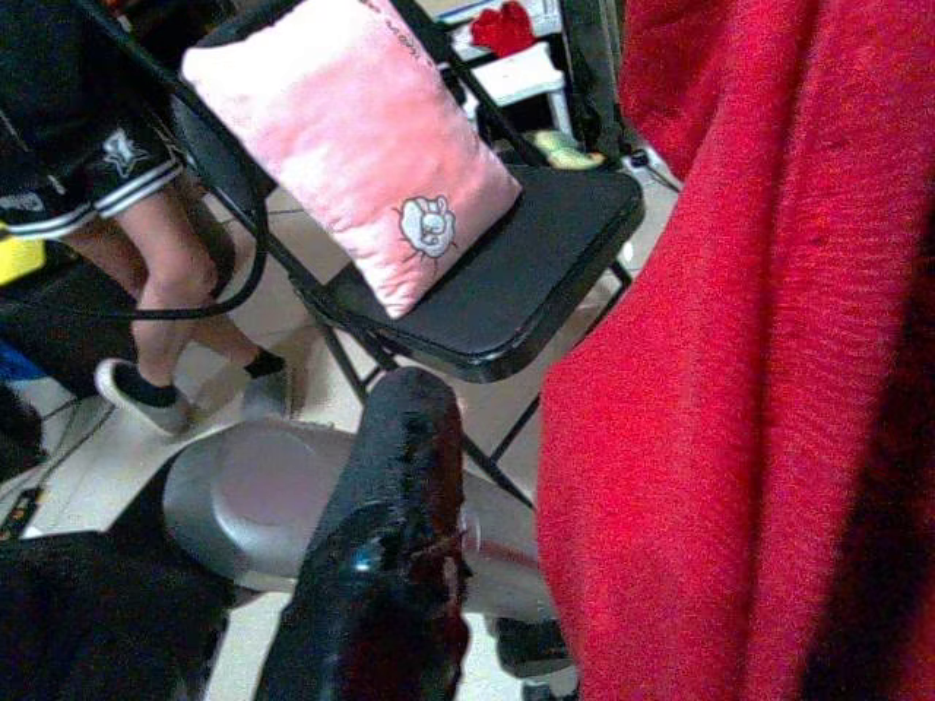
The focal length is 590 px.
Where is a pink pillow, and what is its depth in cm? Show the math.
Location: (332, 95)
Endpoints: (288, 189), (433, 64)
Size in the image = √((433 − 288)² + (189 − 64)²) = 191 px
Actual size ≈ 24.8 cm
Depth = focal length × actual size ÷ size in the image = 590 × 24.8 ÷ 191 = 76.6 cm
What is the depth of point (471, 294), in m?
0.79
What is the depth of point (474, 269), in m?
0.82
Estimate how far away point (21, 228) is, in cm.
94.9
